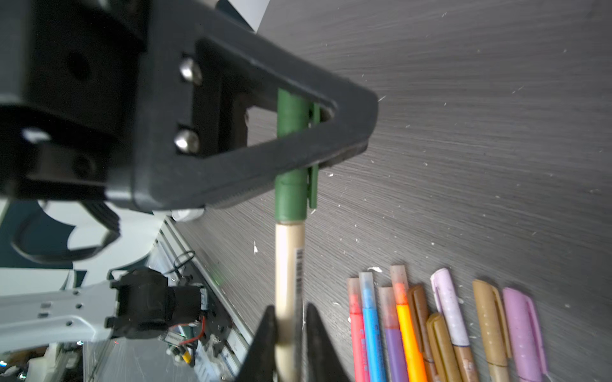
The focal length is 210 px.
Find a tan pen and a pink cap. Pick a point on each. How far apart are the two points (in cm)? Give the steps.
Tan pen: at (491, 316), depth ≈ 17.5 cm
Pink cap: at (523, 325), depth ≈ 16.4 cm
Offset in the image plane ≈ 1.4 cm
Depth offset = 17.5 − 16.4 = 1.1 cm
Straight-line distance = √(offset in the image plane² + depth offset²) = √(1.4² + 1.1²) = 1.8 cm
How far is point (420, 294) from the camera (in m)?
0.208
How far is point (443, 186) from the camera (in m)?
0.228
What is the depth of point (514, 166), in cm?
19.8
